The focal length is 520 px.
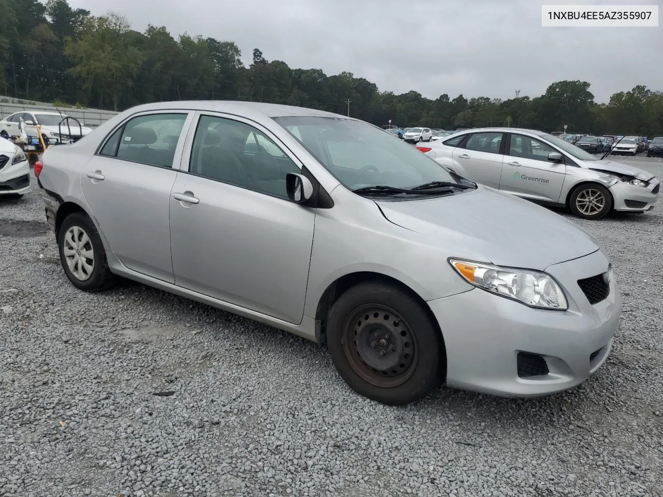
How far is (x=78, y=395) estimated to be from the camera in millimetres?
2906

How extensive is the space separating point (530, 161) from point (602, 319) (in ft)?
23.4

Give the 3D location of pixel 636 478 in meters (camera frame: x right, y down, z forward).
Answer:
(1.41, 1.07, 2.40)

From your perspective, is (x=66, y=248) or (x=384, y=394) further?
(x=66, y=248)

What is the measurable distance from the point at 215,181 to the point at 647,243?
21.3ft

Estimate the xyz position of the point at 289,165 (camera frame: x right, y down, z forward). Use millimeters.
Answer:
(-259, -507, 3188)

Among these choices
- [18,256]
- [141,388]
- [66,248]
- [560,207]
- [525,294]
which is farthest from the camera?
[560,207]

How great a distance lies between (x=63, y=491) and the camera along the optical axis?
86.3 inches

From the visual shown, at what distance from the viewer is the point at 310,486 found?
2.29m

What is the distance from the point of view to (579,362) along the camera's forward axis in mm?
2576

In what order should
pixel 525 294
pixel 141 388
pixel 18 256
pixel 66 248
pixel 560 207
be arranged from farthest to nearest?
pixel 560 207
pixel 18 256
pixel 66 248
pixel 141 388
pixel 525 294

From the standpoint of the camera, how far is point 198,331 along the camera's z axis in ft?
12.5

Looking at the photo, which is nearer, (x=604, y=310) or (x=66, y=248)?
(x=604, y=310)

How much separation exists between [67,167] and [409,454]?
11.6 ft

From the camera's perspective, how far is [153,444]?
2518 mm

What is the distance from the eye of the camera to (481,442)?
104 inches

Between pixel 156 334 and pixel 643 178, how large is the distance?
8.74 m

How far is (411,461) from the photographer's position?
2477mm

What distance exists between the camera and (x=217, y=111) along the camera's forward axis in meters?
3.63

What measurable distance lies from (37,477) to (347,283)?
175cm

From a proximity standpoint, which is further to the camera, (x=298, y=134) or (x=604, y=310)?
(x=298, y=134)

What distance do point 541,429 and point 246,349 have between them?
1895 millimetres

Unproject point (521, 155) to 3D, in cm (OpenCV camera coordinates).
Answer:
(342, -167, 933)
